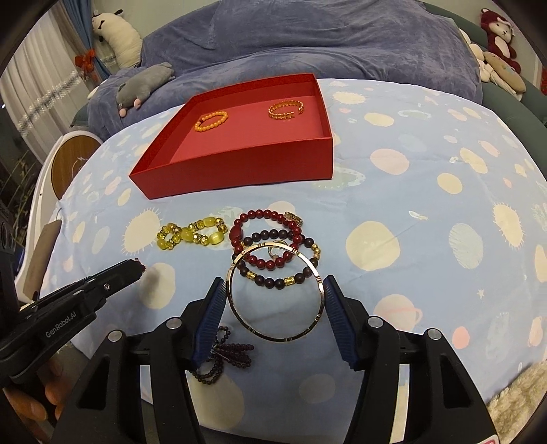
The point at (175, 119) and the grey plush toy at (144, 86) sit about 0.987 metres from each other.
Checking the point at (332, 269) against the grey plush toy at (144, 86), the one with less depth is the point at (332, 269).
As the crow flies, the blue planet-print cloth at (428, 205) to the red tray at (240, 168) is 0.193 metres.
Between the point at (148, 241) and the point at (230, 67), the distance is 1.019 metres.
